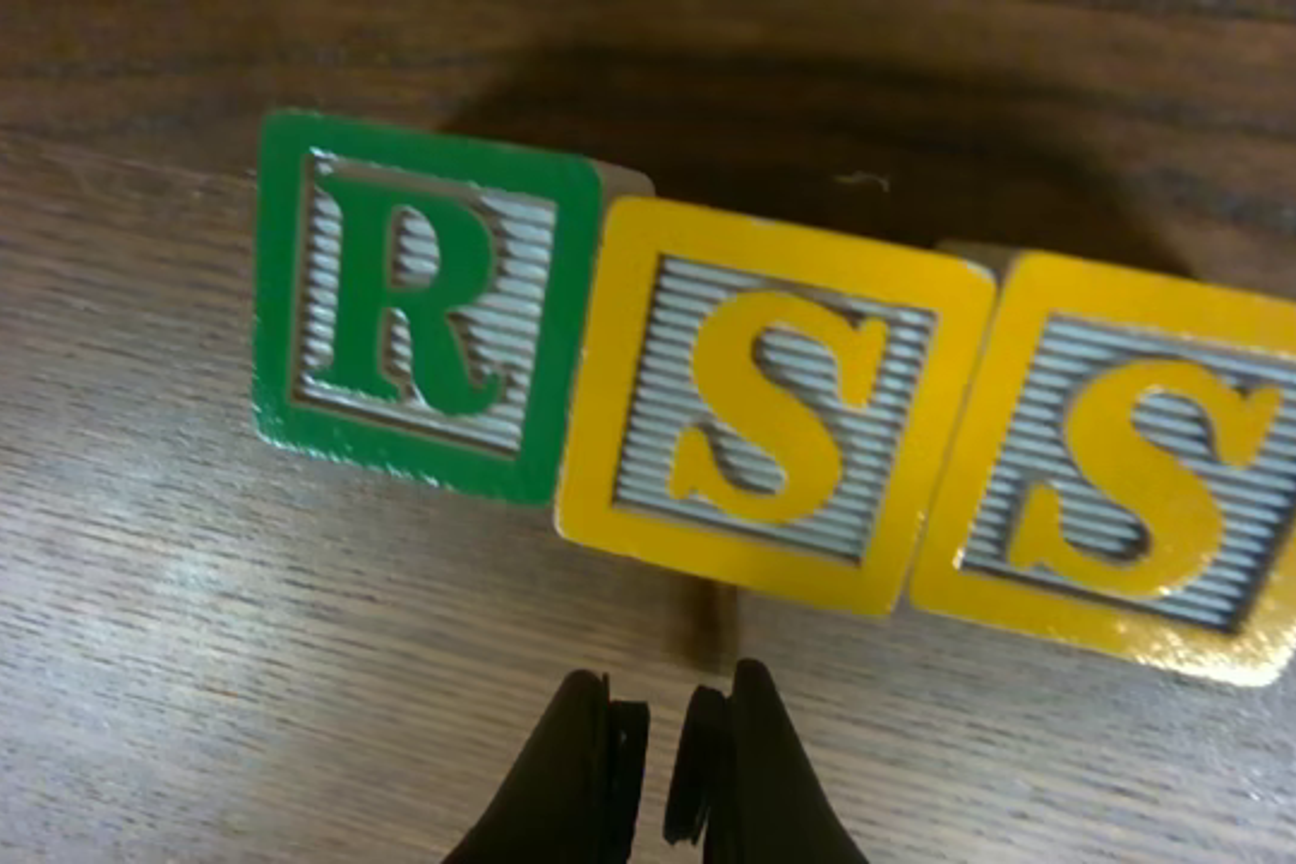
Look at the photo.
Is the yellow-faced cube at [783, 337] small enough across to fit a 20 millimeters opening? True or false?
false
